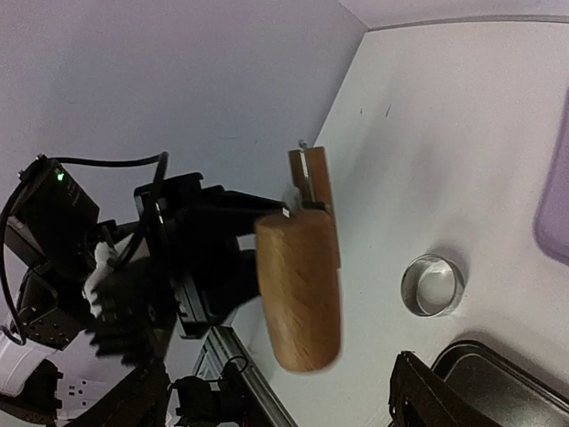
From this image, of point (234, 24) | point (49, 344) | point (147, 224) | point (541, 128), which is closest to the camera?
point (147, 224)

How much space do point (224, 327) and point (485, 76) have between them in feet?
2.276

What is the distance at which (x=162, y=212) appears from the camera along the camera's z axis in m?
0.177

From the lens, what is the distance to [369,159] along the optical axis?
491mm

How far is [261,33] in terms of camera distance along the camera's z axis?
50.6 cm

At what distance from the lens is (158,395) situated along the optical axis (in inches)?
3.20

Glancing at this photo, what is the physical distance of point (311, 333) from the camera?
0.107 metres

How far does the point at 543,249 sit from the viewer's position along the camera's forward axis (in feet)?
0.811

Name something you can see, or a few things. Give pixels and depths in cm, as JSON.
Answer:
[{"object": "barrel", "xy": [298, 289], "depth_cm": 10.5}]

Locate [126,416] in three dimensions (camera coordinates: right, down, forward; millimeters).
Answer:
(-39, 51, 61)

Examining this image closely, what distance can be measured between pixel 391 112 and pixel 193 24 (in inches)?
14.12

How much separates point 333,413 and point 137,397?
41.7 cm

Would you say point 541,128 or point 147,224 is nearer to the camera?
point 147,224

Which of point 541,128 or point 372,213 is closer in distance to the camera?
point 541,128

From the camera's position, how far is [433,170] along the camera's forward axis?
0.390 m

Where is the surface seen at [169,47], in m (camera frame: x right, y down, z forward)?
(-0.185, -0.268, 0.437)

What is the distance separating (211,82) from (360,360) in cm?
49.2

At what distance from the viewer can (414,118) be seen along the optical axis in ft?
1.436
